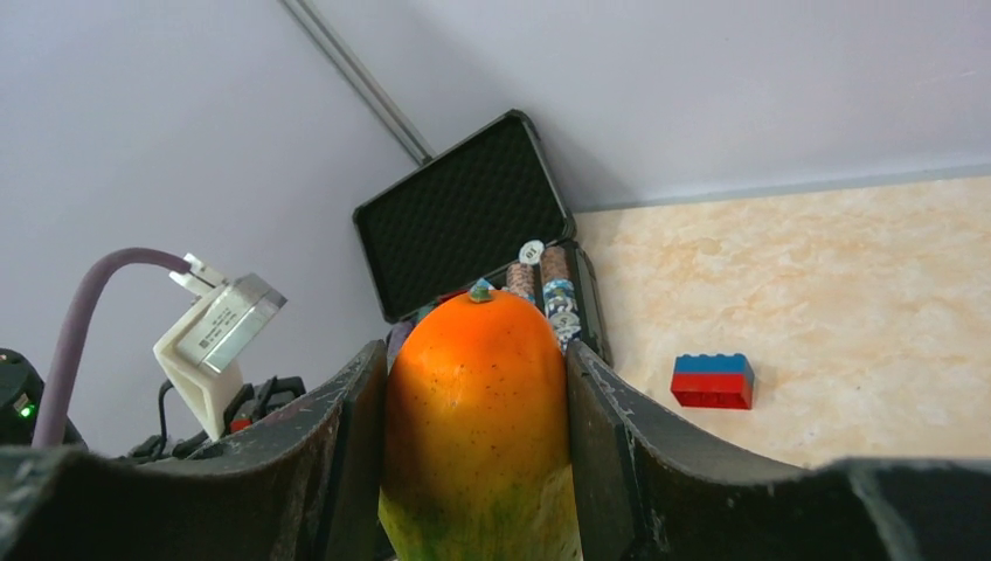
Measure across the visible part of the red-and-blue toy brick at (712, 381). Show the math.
Real span ≈ 4.7 cm
Opposite edges: (712, 355), (712, 407)
Span in pixels = 407 - 355 = 52 px
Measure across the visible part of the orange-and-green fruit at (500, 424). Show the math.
Real span ≈ 4.3 cm
Opposite edges: (386, 424), (567, 424)
Span in pixels = 567 - 386 = 181 px
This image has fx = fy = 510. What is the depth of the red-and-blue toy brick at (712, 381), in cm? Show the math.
Depth = focal length * real span / span in pixels = 510 * 4.7 / 52 = 46.1 cm
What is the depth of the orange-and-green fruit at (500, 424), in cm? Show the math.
Depth = focal length * real span / span in pixels = 510 * 4.3 / 181 = 12.1 cm
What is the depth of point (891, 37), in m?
0.452
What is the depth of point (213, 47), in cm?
69.7
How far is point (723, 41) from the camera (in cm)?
52.7
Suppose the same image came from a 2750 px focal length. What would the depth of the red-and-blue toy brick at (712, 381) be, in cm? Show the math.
Depth = focal length * real span / span in pixels = 2750 * 4.7 / 52 = 248.6 cm
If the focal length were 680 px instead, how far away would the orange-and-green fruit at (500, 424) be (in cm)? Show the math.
Depth = focal length * real span / span in pixels = 680 * 4.3 / 181 = 16.2 cm
